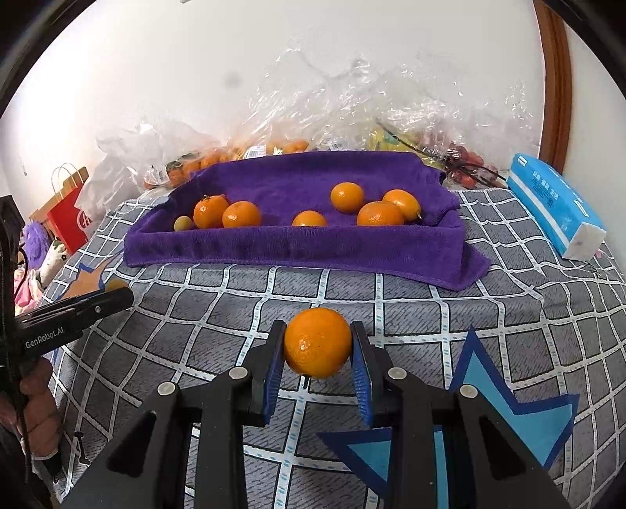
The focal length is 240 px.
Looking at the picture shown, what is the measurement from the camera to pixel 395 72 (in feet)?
0.816

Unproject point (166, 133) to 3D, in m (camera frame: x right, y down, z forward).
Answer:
(-0.264, -0.231, 0.312)

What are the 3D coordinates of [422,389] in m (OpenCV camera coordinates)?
(0.033, 0.039, 0.063)

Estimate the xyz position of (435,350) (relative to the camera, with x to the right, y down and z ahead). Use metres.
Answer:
(0.073, 0.052, 0.130)

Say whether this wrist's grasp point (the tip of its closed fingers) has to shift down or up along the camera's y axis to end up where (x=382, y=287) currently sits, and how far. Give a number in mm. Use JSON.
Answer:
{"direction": "up", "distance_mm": 21}

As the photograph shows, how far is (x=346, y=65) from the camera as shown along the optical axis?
1.120 ft

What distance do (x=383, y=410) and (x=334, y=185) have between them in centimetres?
29.3

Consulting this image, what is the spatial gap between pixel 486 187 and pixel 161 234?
41.8cm

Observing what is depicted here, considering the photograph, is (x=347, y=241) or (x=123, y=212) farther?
(x=123, y=212)

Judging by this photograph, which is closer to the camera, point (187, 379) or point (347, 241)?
point (187, 379)

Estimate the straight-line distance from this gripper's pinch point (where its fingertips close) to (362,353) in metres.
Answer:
0.047

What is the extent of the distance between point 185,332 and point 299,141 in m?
0.372

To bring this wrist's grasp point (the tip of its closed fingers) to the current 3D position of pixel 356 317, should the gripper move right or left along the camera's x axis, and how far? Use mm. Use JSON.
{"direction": "right", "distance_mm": 24}

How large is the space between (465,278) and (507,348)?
67mm

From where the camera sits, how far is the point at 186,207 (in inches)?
11.23

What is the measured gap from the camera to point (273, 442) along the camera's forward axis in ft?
0.323

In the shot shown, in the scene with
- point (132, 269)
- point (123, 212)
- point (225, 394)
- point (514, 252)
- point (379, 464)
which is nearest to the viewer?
point (225, 394)

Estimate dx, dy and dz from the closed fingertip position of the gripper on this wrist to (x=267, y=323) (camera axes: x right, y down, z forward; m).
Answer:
(-0.036, 0.003, 0.034)

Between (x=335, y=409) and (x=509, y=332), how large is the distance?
124mm

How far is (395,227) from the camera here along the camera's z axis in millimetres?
172

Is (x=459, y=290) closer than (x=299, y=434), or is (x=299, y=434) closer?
(x=299, y=434)

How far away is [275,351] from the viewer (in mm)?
88

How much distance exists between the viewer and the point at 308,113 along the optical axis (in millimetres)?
375

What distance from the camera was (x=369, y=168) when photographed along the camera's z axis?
0.321 meters

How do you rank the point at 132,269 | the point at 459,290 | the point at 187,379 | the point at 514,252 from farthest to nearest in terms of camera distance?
the point at 132,269 > the point at 514,252 > the point at 459,290 > the point at 187,379

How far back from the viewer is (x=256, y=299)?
18.3 cm

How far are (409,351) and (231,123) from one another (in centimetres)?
54.7
